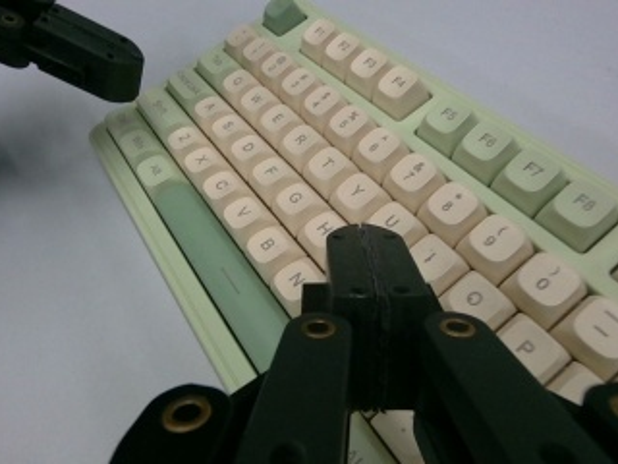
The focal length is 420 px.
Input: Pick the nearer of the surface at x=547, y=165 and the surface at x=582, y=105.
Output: The surface at x=547, y=165.
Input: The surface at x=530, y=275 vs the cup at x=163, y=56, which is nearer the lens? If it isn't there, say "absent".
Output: absent
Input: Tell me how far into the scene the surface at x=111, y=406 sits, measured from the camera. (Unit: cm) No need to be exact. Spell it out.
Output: Sixteen centimetres.
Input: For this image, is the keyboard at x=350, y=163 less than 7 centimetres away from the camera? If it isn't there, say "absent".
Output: Nope.
